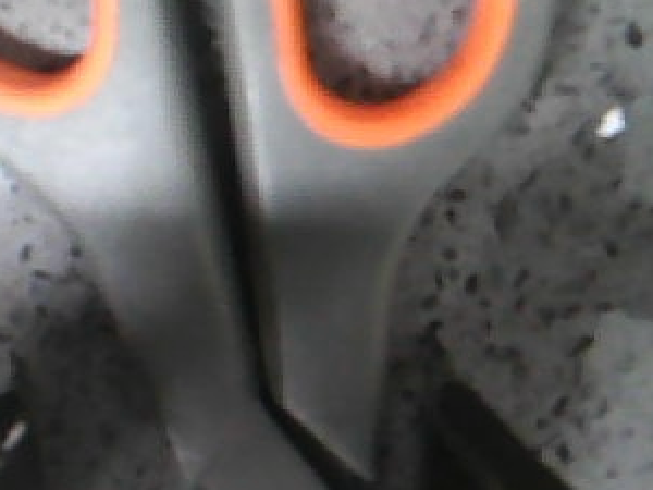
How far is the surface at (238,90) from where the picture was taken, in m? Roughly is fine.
0.11 meters

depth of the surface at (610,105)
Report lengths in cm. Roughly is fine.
12 centimeters

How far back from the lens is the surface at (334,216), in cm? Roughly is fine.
11 centimeters

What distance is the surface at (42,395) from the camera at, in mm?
124 millimeters

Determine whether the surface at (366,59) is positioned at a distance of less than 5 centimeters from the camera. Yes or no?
no

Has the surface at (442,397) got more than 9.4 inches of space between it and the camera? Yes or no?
no

